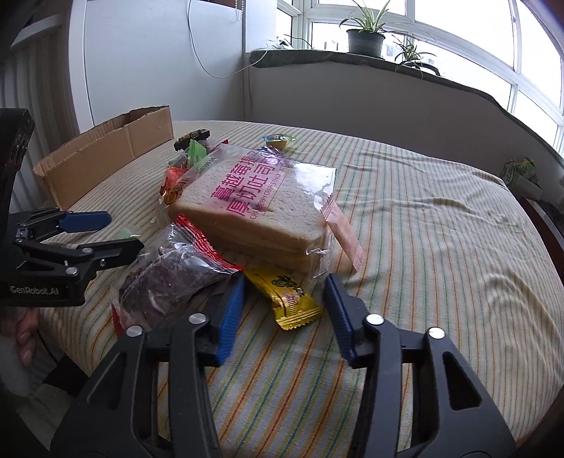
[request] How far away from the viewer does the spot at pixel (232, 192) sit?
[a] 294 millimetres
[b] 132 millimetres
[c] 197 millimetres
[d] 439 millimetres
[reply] [b]
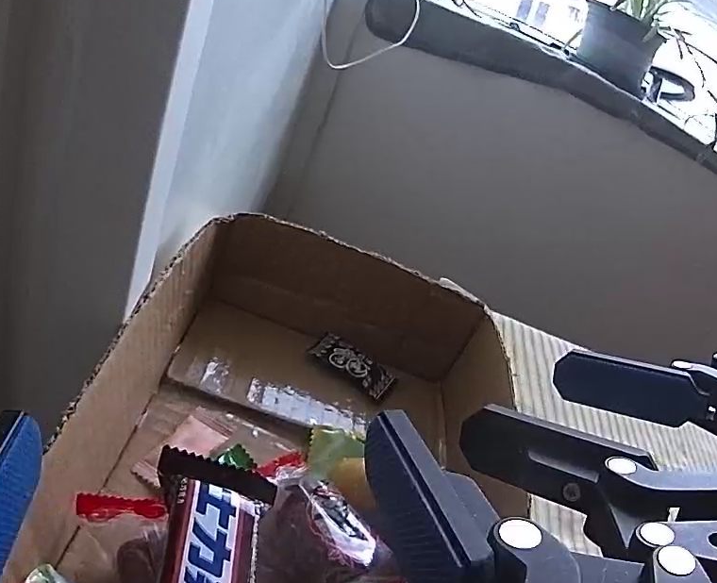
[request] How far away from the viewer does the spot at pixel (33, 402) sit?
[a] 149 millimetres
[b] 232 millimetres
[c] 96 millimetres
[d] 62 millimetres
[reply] [b]
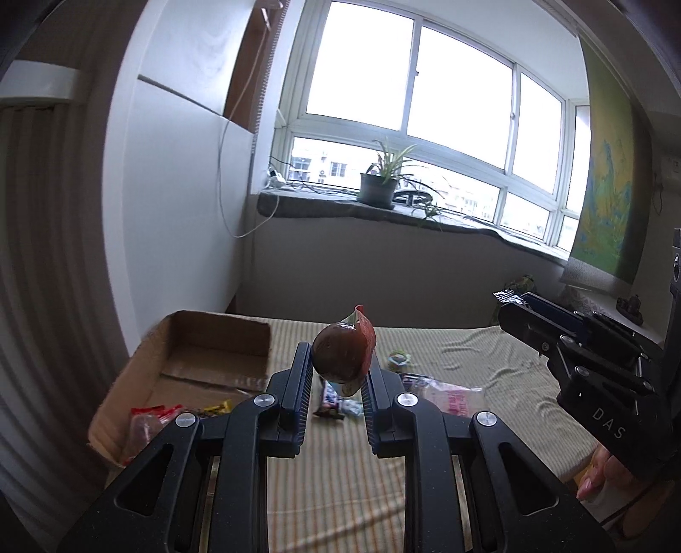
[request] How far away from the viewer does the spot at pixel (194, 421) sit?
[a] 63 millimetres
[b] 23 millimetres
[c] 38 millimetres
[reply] [a]
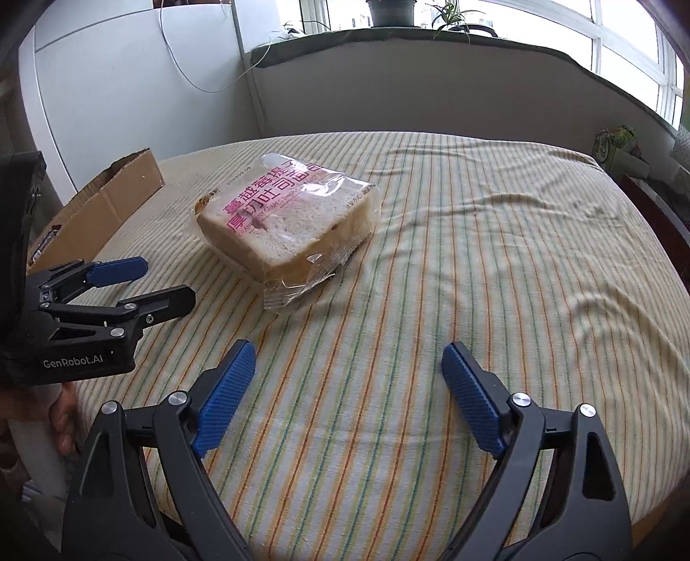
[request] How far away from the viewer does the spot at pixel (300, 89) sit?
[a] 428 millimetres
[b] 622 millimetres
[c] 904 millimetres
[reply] [b]
